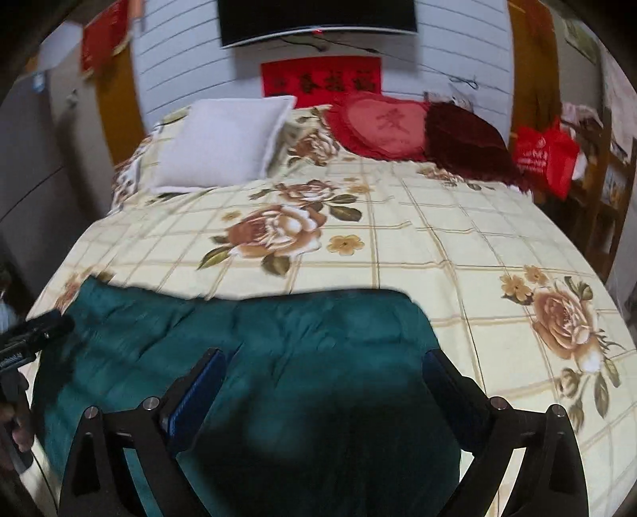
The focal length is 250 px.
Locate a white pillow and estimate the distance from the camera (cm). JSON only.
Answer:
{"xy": [223, 143], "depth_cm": 59.8}

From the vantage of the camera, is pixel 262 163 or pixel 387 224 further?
pixel 262 163

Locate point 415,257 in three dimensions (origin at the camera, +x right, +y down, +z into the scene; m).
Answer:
(0.133, -0.033, 0.327)

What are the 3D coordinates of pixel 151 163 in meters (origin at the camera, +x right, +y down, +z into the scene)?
(-0.646, -0.452, 0.690)

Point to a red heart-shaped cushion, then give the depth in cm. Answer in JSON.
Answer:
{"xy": [382, 127], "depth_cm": 74.7}

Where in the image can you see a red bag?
(546, 155)

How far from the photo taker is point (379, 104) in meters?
0.738

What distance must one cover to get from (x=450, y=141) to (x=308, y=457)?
1004mm

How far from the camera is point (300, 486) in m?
0.127

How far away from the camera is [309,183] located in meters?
0.550

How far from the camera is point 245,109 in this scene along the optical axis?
2.006 feet

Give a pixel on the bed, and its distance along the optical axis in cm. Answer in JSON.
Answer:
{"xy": [418, 247], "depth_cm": 34.4}

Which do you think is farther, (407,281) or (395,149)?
(395,149)

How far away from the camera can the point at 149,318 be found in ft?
0.833

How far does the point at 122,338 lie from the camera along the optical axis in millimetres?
226

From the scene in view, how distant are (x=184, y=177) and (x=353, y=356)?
0.709 metres

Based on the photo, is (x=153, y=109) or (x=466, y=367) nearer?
(x=466, y=367)

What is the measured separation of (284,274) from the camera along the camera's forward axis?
0.323 meters

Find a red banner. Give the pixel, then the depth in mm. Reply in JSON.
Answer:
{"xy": [322, 78], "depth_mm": 729}

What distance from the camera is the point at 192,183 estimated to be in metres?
0.621

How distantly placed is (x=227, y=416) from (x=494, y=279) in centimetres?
35.7

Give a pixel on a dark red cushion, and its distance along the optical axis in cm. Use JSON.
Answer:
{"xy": [466, 139], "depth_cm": 72.7}

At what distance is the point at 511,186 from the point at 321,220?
72.4 cm
